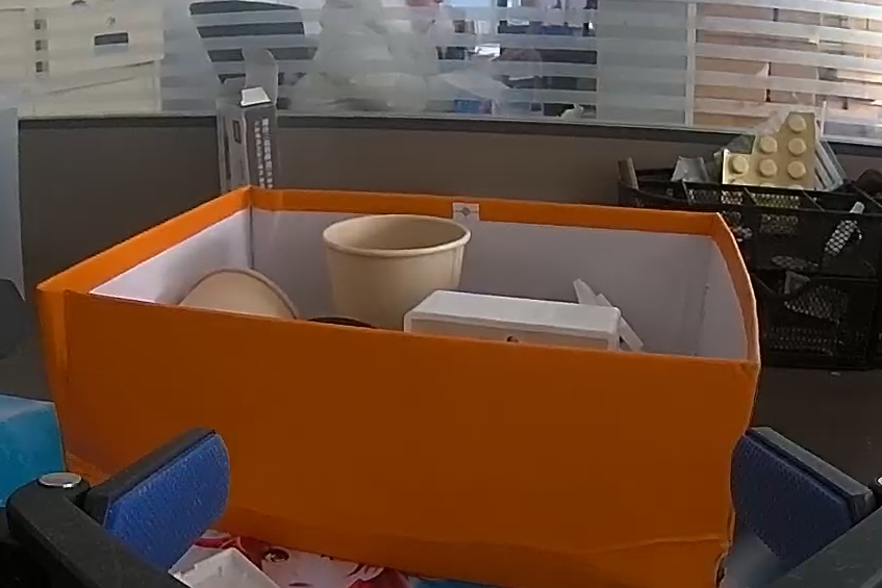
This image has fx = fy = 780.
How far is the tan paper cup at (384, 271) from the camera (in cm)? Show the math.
True size ≈ 6.4 cm
Edges: (328, 271), (460, 271)
Size in pixels = 460 - 328 = 132 px
Depth = focal length * true size / size in pixels = 780 * 6.4 / 132 = 37.8 cm
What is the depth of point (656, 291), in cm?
41.9
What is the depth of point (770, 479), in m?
0.108
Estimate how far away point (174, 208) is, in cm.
62.4
